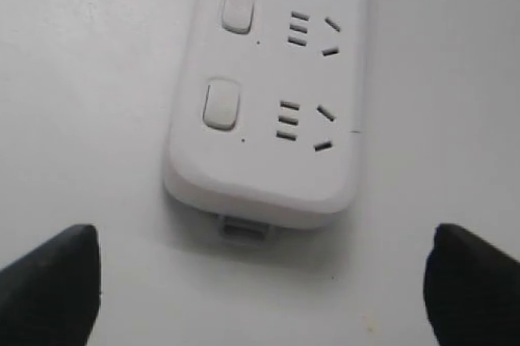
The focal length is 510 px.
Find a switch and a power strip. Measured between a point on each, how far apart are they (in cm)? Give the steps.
Switch: pixel (222, 101), depth ~ 18.3 cm
Power strip: pixel (263, 147), depth ~ 17.9 cm
Offset across the image ~ 2.2 cm
Depth offset = 18.3 - 17.9 = 0.4 cm
Distance = sqrt(offset across the image**2 + depth offset**2) = sqrt(2.2**2 + 0.4**2) = 2.2 cm
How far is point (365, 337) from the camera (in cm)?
19.2
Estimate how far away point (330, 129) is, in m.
0.189
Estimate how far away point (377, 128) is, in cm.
23.2
